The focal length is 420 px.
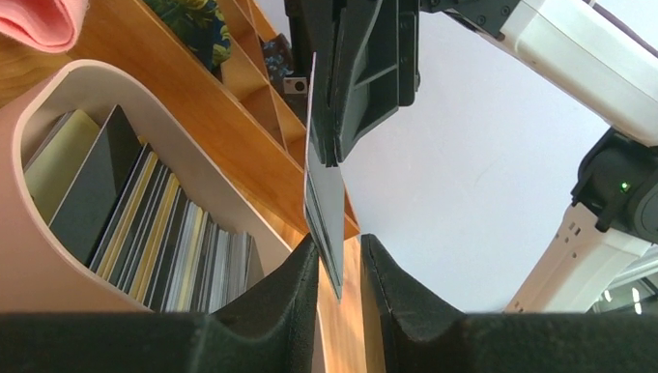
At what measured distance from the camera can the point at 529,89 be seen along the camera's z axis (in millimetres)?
620

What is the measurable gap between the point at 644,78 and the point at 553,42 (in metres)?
0.083

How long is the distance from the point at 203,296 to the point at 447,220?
61.8cm

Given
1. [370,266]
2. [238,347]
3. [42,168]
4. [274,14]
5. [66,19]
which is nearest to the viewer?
[238,347]

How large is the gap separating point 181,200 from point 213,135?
0.298 feet

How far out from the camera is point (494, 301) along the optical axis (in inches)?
33.61

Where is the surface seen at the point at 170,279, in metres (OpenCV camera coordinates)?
(-0.065, 0.038, 0.174)

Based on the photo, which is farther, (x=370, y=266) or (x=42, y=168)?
(x=42, y=168)

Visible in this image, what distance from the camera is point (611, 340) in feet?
0.103

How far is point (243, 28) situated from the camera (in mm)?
406

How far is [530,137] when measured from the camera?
0.661 m

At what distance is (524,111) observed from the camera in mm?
639

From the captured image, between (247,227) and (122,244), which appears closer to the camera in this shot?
(122,244)

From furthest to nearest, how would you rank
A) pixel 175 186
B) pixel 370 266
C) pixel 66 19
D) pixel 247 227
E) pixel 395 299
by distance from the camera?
pixel 247 227
pixel 175 186
pixel 66 19
pixel 370 266
pixel 395 299

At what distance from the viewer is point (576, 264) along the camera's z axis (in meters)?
0.385

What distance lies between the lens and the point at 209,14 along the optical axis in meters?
0.225

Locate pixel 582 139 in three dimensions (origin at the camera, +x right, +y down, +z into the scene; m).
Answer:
(0.413, -0.076, 0.661)

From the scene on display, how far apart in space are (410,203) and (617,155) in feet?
1.252

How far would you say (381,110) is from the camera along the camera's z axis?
0.225 m

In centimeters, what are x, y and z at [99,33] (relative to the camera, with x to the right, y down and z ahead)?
(-11.5, -7.7, 21.2)

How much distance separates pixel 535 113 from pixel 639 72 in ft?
1.147

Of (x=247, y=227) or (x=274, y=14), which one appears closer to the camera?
(x=247, y=227)

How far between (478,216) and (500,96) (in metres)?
0.226
